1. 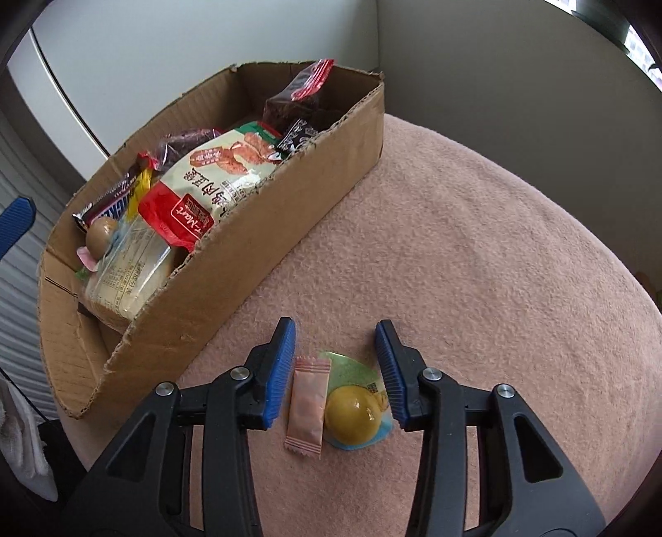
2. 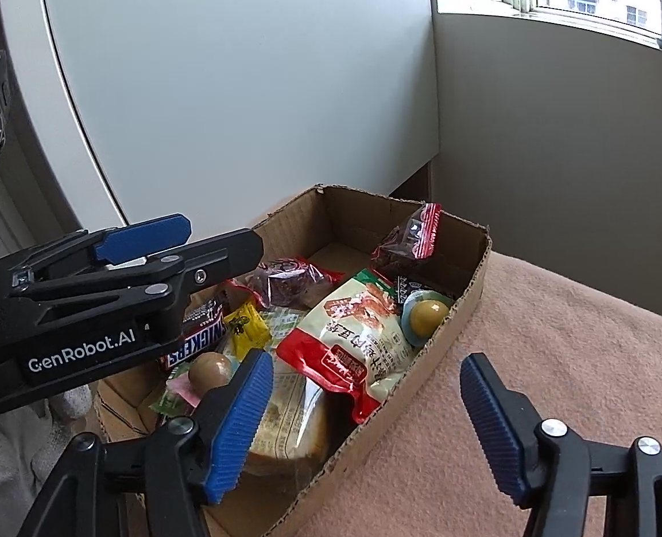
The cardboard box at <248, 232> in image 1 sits 95 millimetres from the camera.
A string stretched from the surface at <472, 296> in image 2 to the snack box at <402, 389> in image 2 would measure 80 millimetres.
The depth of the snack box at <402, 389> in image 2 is 161 millimetres.
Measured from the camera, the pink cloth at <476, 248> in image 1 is 133 millimetres away.
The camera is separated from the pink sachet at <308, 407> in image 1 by 100 millimetres.
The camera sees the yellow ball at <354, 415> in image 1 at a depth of 91 millimetres.
